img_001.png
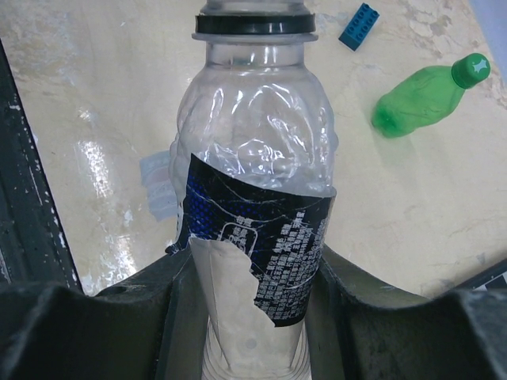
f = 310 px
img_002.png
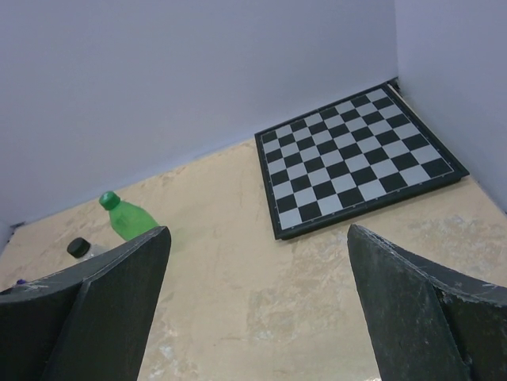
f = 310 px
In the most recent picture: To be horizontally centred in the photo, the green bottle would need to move right.
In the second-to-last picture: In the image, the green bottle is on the right.
